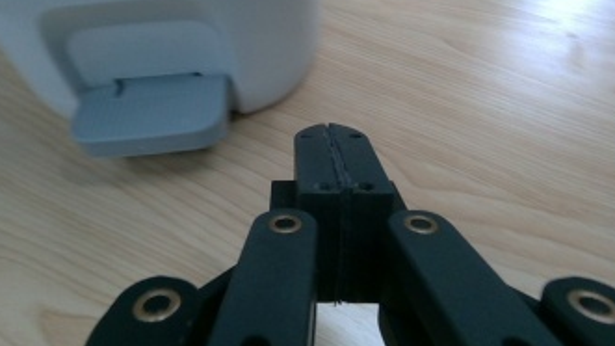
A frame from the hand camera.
the grey foot pedal end-to-end length ... 0.066 m
